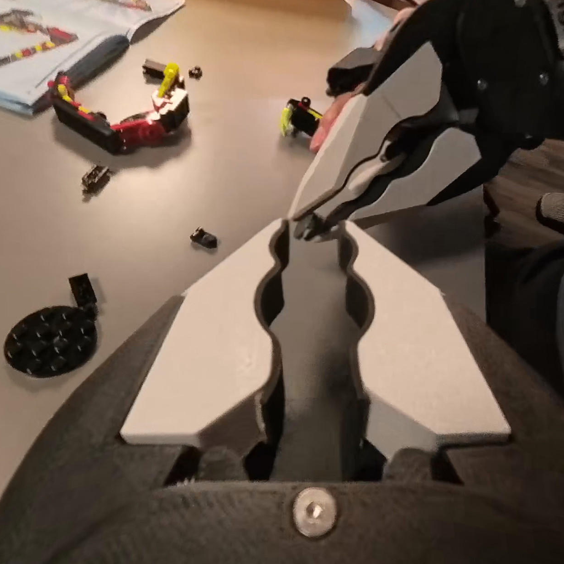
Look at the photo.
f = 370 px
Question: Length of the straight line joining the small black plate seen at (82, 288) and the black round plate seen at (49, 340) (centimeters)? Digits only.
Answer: 2.6

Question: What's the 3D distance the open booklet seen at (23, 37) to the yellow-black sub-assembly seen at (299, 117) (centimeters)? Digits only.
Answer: 21.1

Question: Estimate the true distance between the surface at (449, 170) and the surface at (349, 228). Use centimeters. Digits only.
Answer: 9.1

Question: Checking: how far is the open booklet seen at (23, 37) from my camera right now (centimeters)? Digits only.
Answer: 28.5

